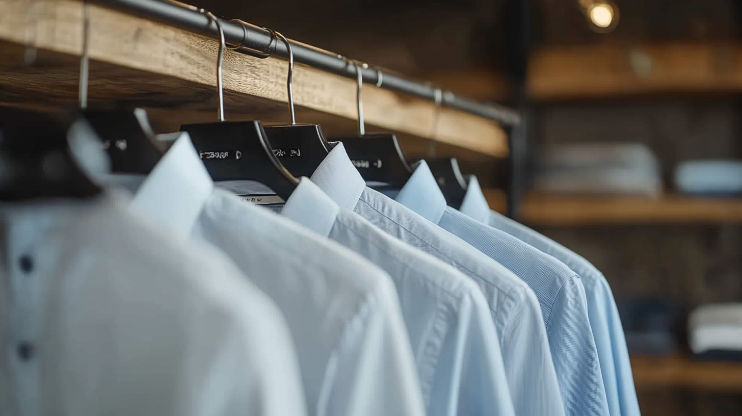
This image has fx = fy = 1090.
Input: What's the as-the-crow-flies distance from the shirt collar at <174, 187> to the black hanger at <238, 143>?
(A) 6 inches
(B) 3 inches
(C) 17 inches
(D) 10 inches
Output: (A)
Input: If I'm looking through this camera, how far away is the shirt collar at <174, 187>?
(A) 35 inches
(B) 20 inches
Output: (A)
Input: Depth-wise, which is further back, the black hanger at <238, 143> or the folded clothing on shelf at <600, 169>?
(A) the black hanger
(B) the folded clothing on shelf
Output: (B)
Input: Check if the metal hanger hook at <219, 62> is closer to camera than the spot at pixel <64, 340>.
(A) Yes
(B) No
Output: (B)
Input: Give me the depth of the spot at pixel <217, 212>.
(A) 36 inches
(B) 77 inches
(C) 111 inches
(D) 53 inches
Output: (A)
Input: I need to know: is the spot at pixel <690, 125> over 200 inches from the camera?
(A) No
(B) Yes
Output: (A)
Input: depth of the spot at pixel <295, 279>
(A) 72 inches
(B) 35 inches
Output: (B)
